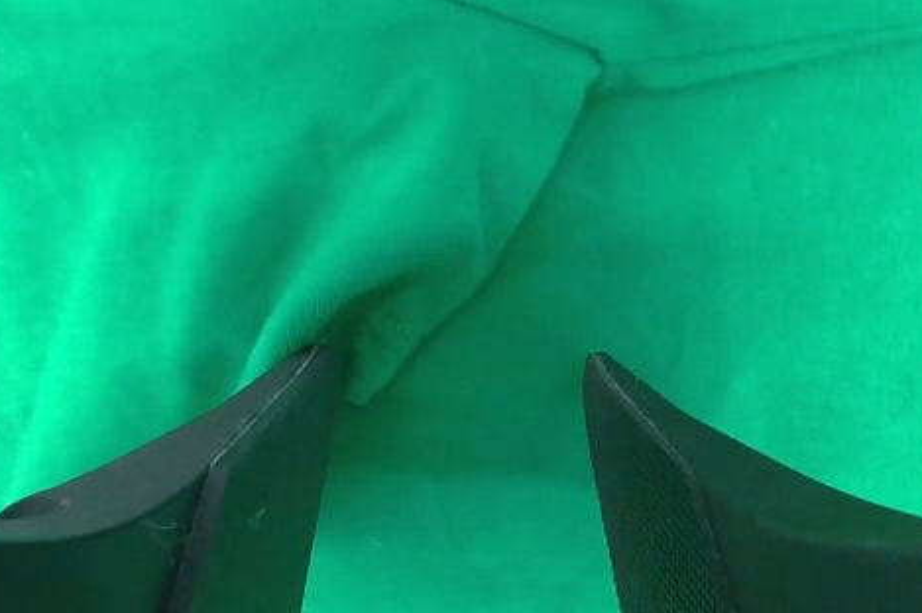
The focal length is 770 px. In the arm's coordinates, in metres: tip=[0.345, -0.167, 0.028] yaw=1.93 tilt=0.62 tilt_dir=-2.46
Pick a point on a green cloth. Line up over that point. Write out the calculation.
Green cloth: pixel (714, 89)
Where the gripper would land: (464, 348)
Gap right in the image: about 0.043 m
Gap up in the image: about 0.053 m
Image right, in the arm's axes = (cos(yaw), sin(yaw)) = (cos(1.93), sin(1.93)) = (-0.352, 0.936)
Image up, in the arm's axes = (-sin(yaw), cos(yaw)) = (-0.936, -0.352)
Move = gap right * image right + gap up * image up = 0.043 * (-0.352, 0.936) + 0.053 * (-0.936, -0.352) = (-0.065, 0.022) m
Goal = tip + move = (0.345, -0.167) + (-0.065, 0.022) = (0.280, -0.145) m
Length of the move = sqrt((-0.065)^2 + 0.022^2) = 0.069 m
Lined up to begin with (within 0.02 m)? 0.069 >= 0.02, so no
